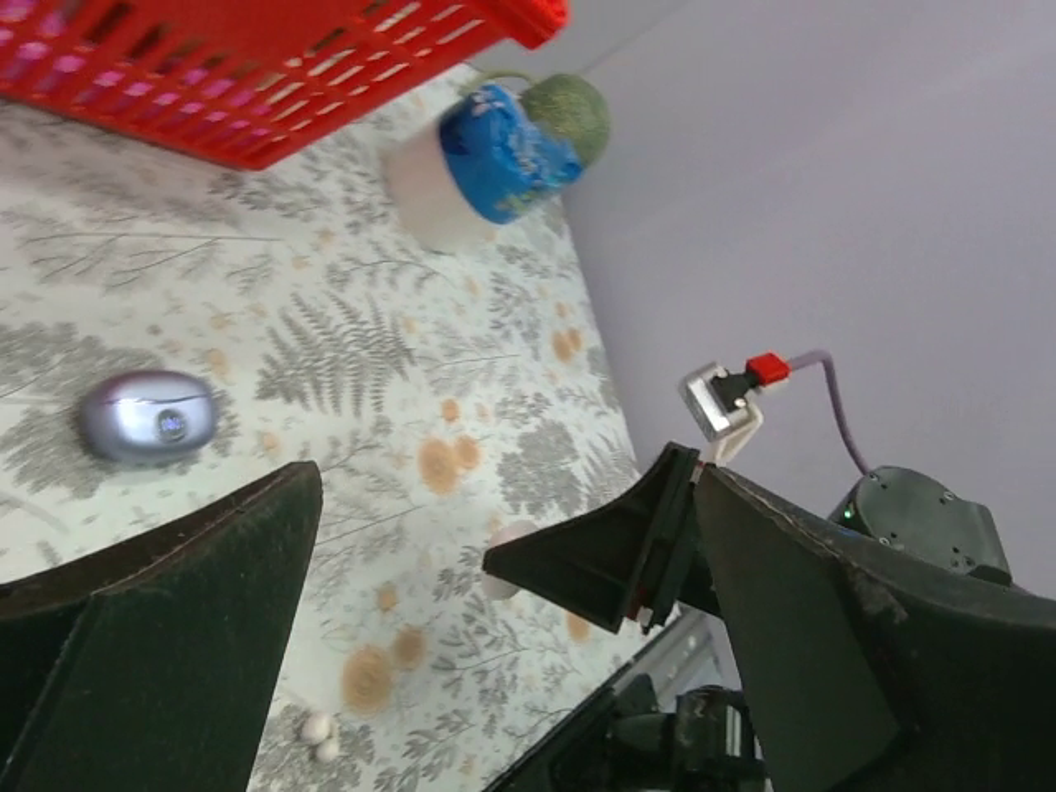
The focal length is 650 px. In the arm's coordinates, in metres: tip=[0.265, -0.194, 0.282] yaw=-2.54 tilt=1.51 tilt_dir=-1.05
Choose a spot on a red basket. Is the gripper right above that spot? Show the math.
Red basket: pixel (233, 83)
Spot straight below the gripper: (29, 639)
Offset right in the image ≈ -0.044 m, ignoring height (the point only appears right of the landing spot because of the viewpoint)
Offset up in the image ≈ 0.272 m
Image right, in the arm's axes = (cos(yaw), sin(yaw)) = (cos(-2.54), sin(-2.54)) = (-0.824, -0.566)
Image up, in the arm's axes = (-sin(yaw), cos(yaw)) = (0.566, -0.824)
Move = offset right × image right + offset up × image up = -0.044 × (-0.824, -0.566) + 0.272 × (0.566, -0.824) = (0.190, -0.199) m
Target = tip + move = (0.265, -0.194) + (0.190, -0.199) = (0.455, -0.393) m
Length of the move = √(0.190² + (-0.199)²) = 0.275 m
Lined up (within 0.02 m)? 0.275 ≥ 0.02, so no
